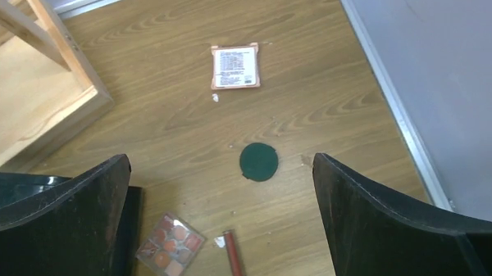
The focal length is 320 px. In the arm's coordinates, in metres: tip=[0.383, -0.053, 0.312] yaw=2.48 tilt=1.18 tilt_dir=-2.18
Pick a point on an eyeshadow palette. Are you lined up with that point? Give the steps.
Eyeshadow palette: pixel (173, 245)
Where the gripper would land, going straight down: (257, 200)
Error right in the picture ≈ -0.110 m
Error up in the picture ≈ -0.055 m
Picture right, in the arm's axes = (cos(yaw), sin(yaw)) = (cos(2.48), sin(2.48)) = (-0.789, 0.614)
Picture up, in the arm's axes = (-sin(yaw), cos(yaw)) = (-0.614, -0.789)
Move = error right × picture right + error up × picture up = -0.110 × (-0.789, 0.614) + (-0.055) × (-0.614, -0.789) = (0.121, -0.024) m
New position = tip + move = (0.383, -0.053) + (0.121, -0.024) = (0.504, -0.077) m
Distance to move = √(0.121² + (-0.024)²) = 0.123 m
Lined up (within 0.02 m)? 0.123 ≥ 0.02, so no
